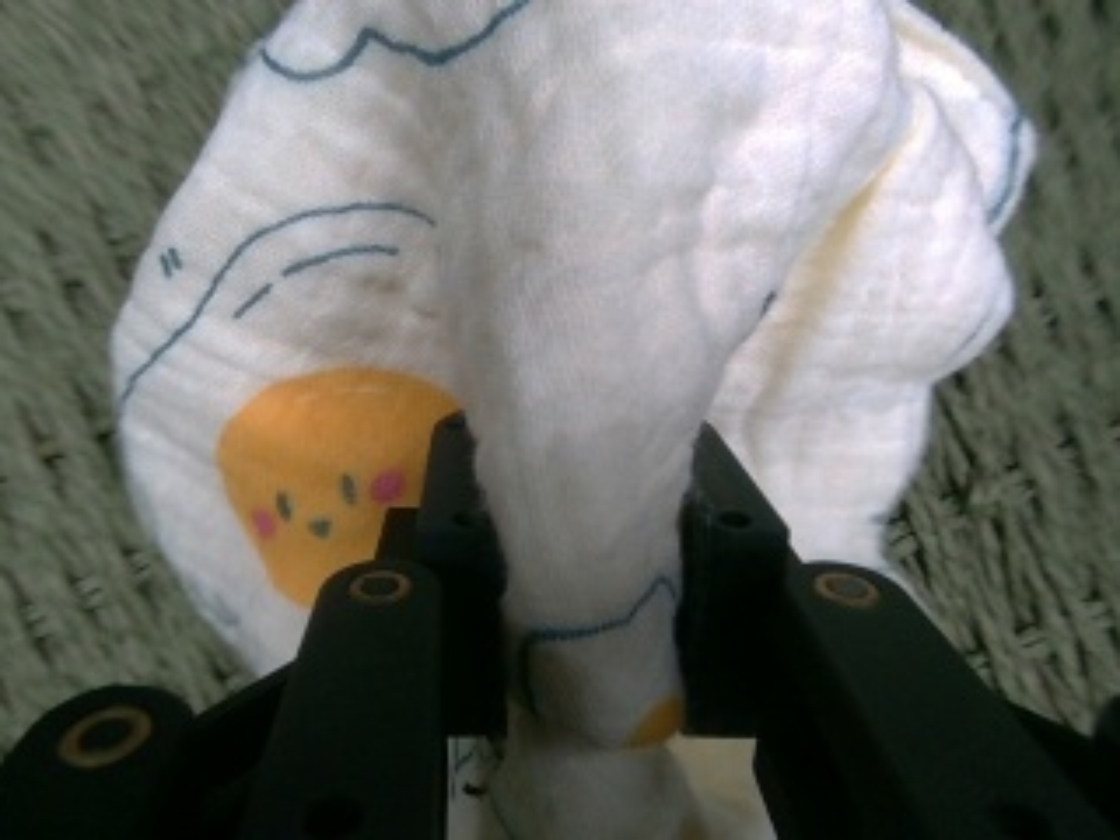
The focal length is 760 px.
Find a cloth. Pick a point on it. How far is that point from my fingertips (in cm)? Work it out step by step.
Where the fingertips would meet: pixel (565, 470), depth: about 11.4 cm
Cloth: pixel (610, 222), depth: about 7.6 cm
Forward = object depth - fingertip depth = 7.6 - 11.4 = -3.8 cm
Right of the fingertips: about 0.1 cm
Down from the fingertips: about -2.7 cm
Distance = sqrt(forward^2 + right^2 + down^2) = sqrt((-3.8)^2 + 0.1^2 + (-2.7)^2) = 4.7 cm
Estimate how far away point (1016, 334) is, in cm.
12.8
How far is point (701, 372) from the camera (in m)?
0.081
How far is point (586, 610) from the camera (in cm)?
7.8
